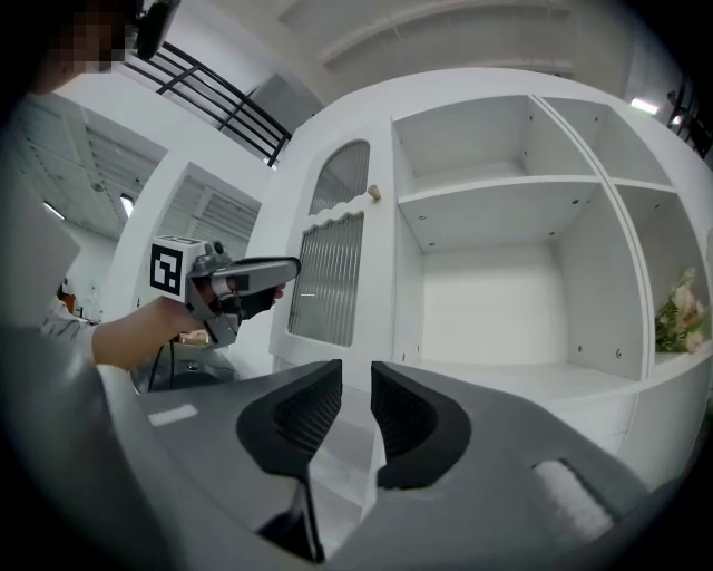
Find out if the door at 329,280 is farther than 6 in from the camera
Yes.

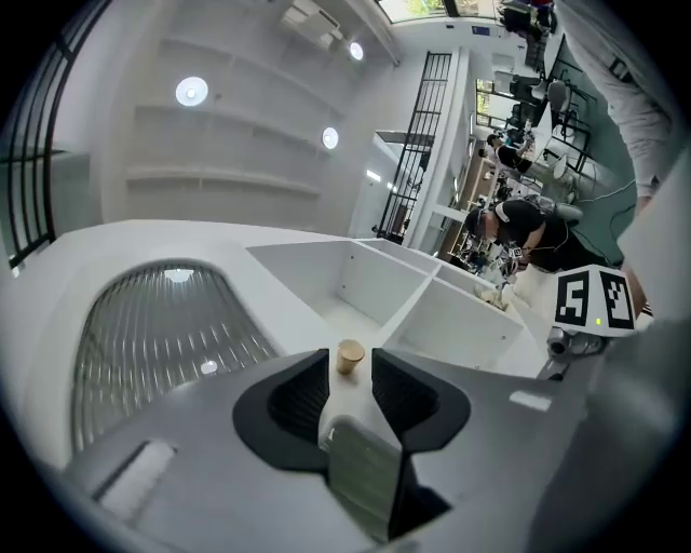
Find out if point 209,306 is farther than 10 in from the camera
No.

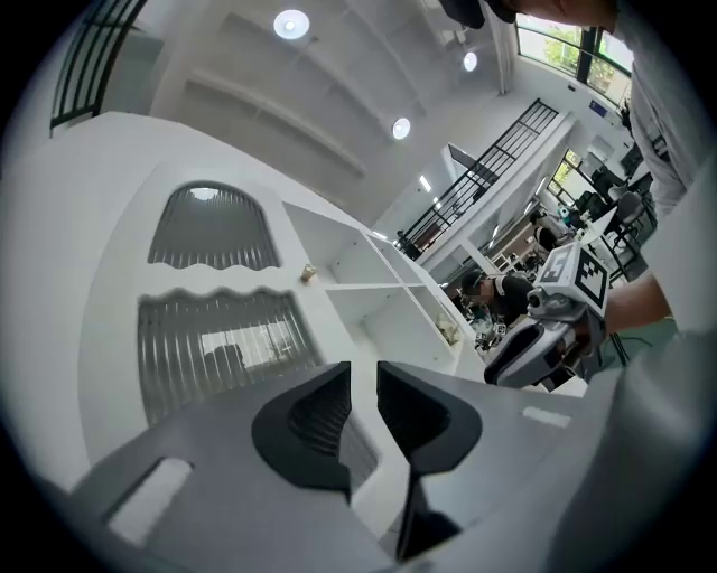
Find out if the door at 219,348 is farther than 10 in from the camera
No.

